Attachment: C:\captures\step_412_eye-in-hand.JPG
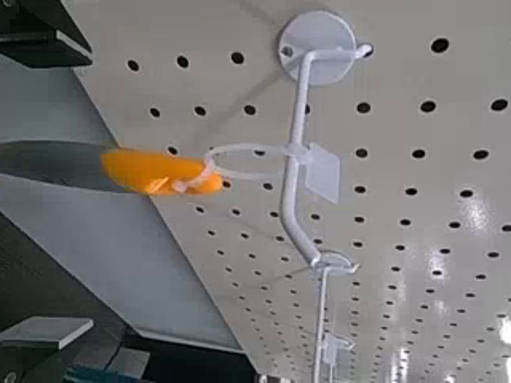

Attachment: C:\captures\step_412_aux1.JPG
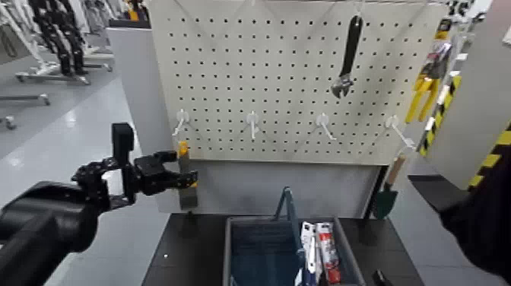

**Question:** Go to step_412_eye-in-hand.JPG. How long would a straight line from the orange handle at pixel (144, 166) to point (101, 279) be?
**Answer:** Just about 447 millimetres.

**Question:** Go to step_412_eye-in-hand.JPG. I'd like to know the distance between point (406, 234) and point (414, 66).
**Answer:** ~121 millimetres

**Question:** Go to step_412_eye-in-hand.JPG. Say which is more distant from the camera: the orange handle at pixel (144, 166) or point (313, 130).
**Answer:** Probably point (313, 130).

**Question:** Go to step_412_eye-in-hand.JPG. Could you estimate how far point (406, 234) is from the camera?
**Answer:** Somewhere near 228 millimetres.

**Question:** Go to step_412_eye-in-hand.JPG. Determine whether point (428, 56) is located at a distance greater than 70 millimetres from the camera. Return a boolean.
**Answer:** true

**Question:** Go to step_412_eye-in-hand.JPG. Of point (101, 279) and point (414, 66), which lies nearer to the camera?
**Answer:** Point (414, 66), it seems.

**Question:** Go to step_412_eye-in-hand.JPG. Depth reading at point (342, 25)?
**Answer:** Looks like 138 millimetres.

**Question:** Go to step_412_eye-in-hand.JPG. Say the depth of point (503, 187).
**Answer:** Looks like 181 millimetres.

